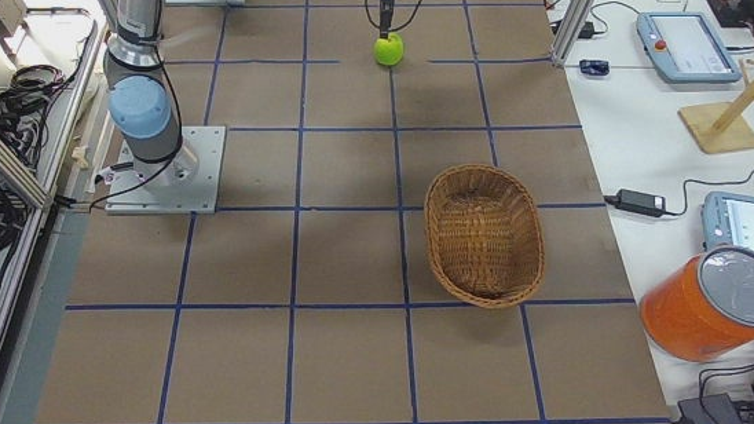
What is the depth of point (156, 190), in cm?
118.3
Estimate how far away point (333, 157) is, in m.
1.257
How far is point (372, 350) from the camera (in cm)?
101.7
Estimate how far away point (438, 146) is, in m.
1.271
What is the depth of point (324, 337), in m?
1.029
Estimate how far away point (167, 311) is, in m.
1.059
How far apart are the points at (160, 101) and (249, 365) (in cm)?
56.4
